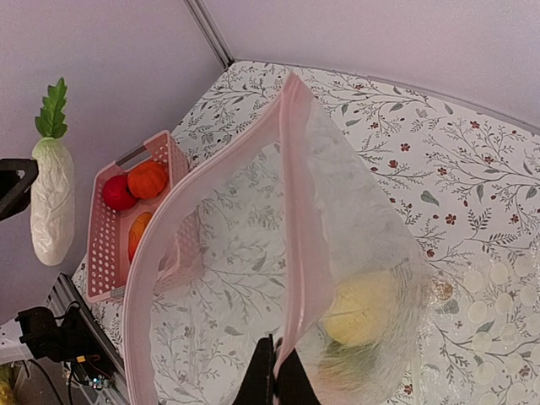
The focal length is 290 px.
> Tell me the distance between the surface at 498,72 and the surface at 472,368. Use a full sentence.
The segment joining the surface at 498,72 and the surface at 472,368 has a length of 0.457 metres.
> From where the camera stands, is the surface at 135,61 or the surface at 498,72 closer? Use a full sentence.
When the surface at 135,61 and the surface at 498,72 are compared by distance to the camera, the closer is the surface at 498,72.
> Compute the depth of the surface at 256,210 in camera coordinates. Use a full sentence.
Seen from the camera, the surface at 256,210 lies at a depth of 0.468 metres.
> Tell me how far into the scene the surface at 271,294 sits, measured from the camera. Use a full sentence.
Relative to the camera, the surface at 271,294 sits at a depth of 0.395 metres.
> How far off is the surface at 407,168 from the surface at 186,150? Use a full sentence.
The segment joining the surface at 186,150 and the surface at 407,168 has a length of 0.443 metres.
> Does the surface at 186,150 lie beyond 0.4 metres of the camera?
yep
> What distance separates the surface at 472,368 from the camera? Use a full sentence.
The surface at 472,368 appears at a camera distance of 0.255 metres.
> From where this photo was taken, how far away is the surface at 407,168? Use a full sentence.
The estimated depth of the surface at 407,168 from the camera is 0.415 metres.
